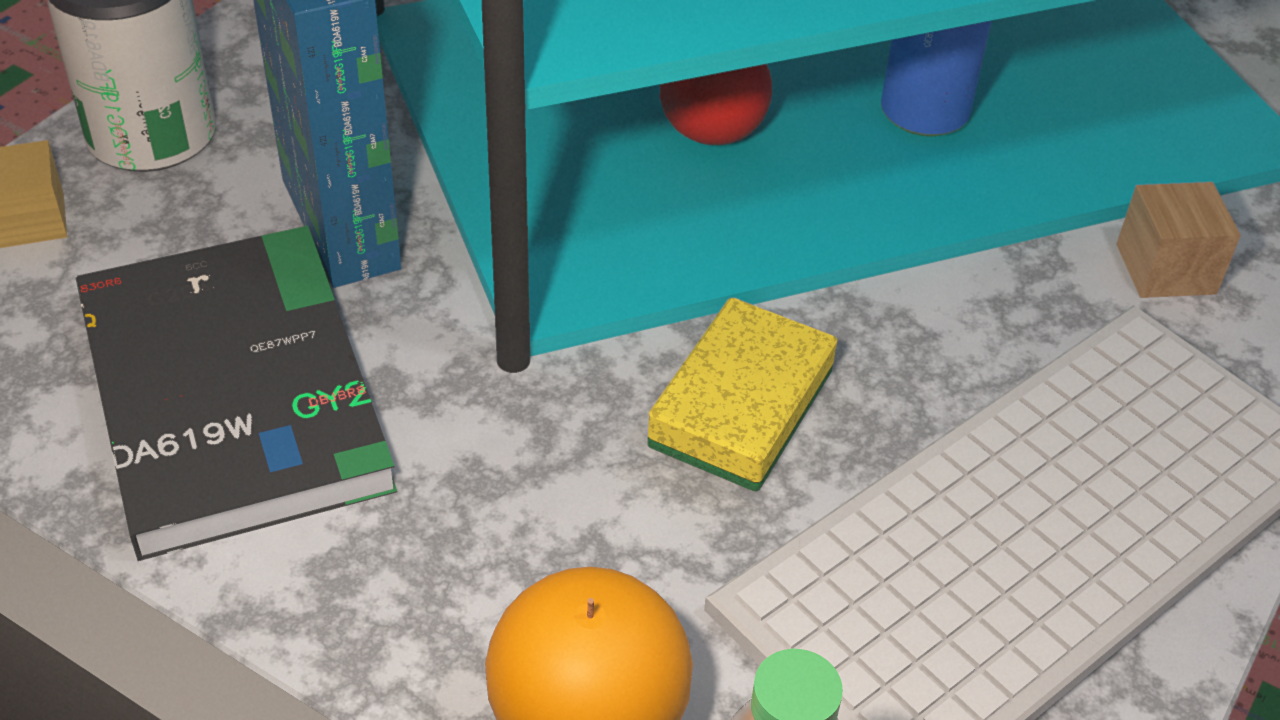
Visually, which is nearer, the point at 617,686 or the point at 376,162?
the point at 617,686

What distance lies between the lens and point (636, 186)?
0.91 metres

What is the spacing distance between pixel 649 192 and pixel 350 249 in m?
0.17

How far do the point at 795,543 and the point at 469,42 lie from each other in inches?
16.51

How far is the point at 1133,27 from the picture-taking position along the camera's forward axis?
1.03 m

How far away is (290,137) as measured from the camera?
84.8 centimetres

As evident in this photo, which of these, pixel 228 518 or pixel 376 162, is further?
pixel 376 162

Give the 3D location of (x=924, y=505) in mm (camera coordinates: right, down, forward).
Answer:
(132, 68, 756)

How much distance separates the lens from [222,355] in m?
0.80

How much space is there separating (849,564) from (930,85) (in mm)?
321

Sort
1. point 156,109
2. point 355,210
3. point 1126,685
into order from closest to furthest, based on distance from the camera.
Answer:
1. point 1126,685
2. point 355,210
3. point 156,109

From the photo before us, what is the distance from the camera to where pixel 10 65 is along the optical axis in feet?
7.83

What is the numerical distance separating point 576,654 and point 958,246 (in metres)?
0.38

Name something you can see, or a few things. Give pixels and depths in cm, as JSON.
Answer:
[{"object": "keyboard", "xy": [1024, 535], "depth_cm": 74.2}, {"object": "cube", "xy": [1177, 239], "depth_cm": 84.9}]

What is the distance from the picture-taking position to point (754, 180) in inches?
36.12

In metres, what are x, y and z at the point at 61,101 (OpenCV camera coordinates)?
(-0.831, -0.371, 2.333)

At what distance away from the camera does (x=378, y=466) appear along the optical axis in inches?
29.68

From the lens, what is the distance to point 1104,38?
3.362ft
